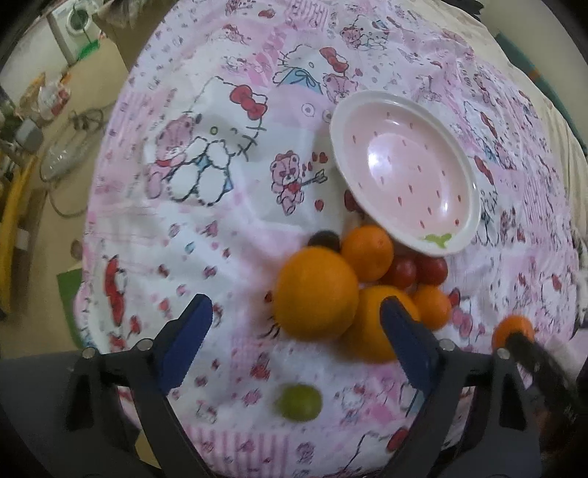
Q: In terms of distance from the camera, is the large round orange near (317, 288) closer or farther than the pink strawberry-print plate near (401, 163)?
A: Closer
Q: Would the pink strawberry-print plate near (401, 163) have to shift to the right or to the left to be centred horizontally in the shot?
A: Left
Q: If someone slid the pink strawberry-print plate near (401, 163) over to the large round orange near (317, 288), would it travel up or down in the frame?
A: Down
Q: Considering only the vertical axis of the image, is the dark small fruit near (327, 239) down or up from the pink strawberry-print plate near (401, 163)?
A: Down
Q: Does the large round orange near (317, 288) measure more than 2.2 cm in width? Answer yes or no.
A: Yes
